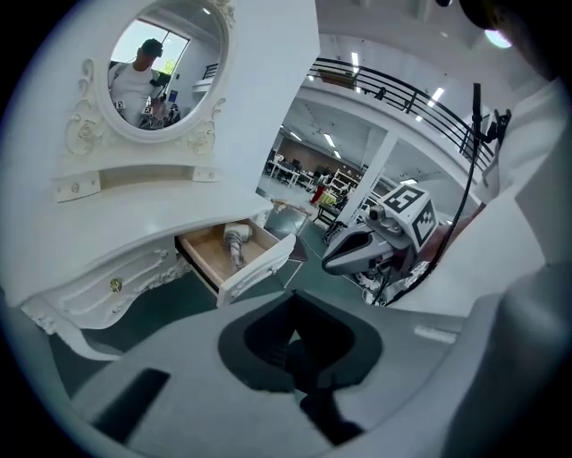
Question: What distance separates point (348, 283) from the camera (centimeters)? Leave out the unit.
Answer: 182.4

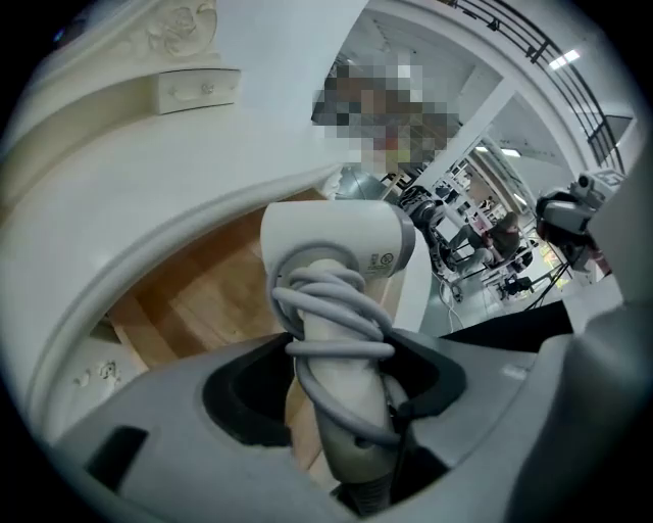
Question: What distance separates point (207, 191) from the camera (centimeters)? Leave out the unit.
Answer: 11.8

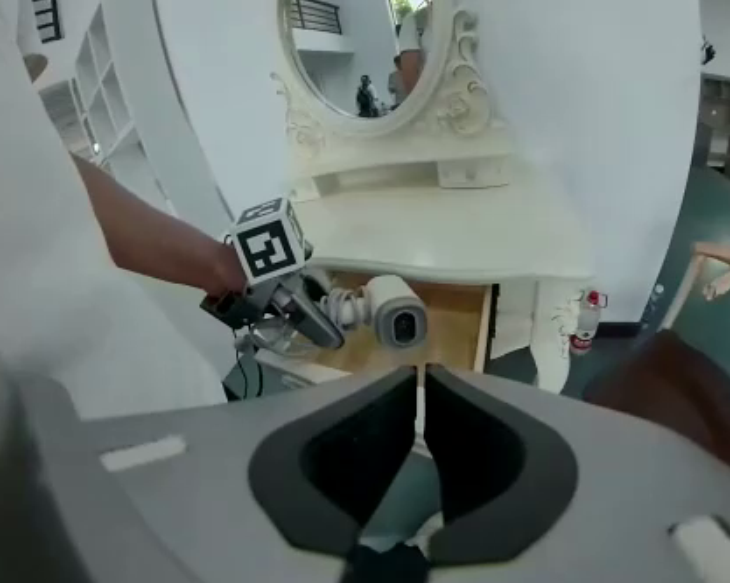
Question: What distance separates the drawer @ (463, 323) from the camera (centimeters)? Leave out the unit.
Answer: 47.4

